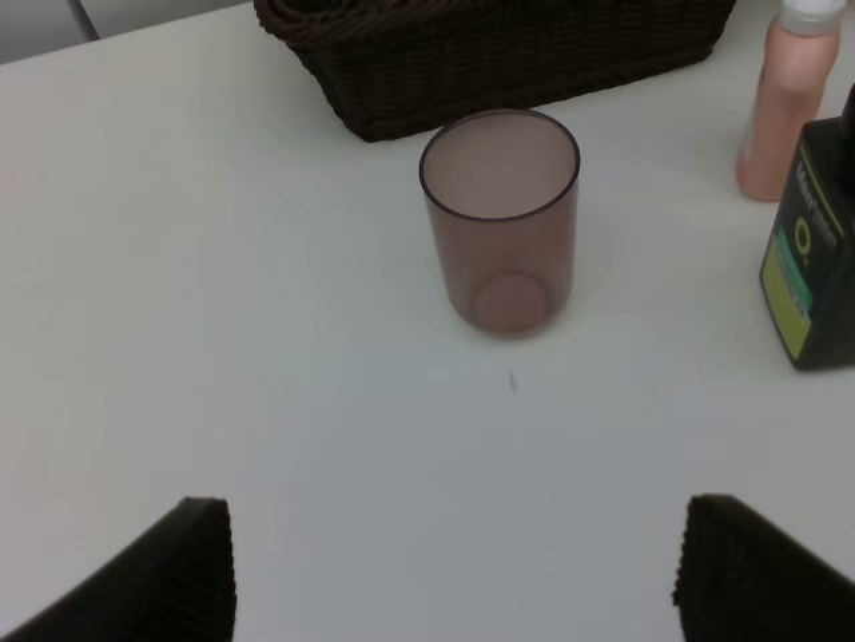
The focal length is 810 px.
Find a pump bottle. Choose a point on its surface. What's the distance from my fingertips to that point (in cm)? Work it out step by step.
Where the fingertips would meet: pixel (457, 523), depth ≈ 12.4 cm
Pump bottle: pixel (812, 256), depth ≈ 32.4 cm
Ahead = object depth − fingertip depth = 32.4 − 12.4 = 20.0 cm
Right of the fingertips ≈ 14.7 cm
Down from the fingertips ≈ -5.8 cm
Total distance = √(ahead² + right² + down²) = √(20.0² + 14.7² + (-5.8)²) = 25.5 cm
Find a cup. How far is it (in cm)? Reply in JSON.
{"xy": [501, 221], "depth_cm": 31.9}
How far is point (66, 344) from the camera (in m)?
0.419
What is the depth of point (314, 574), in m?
0.340
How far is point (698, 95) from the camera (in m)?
0.489
